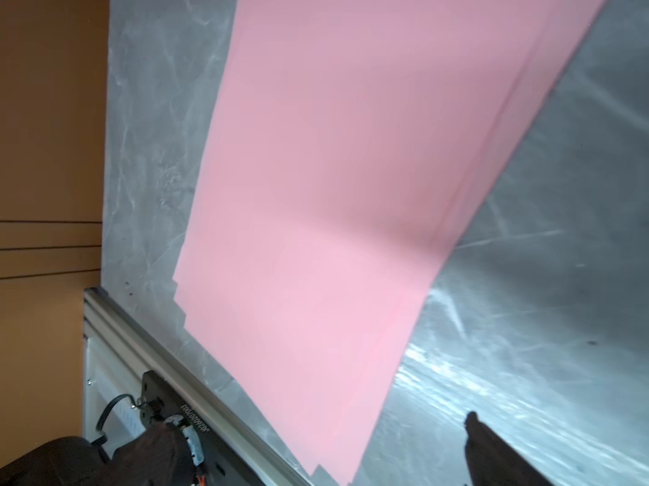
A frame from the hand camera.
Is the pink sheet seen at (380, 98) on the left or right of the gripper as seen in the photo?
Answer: right
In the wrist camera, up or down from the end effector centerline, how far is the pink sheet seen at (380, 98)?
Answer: 0.089 metres up
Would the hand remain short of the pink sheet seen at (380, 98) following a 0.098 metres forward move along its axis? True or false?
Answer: true
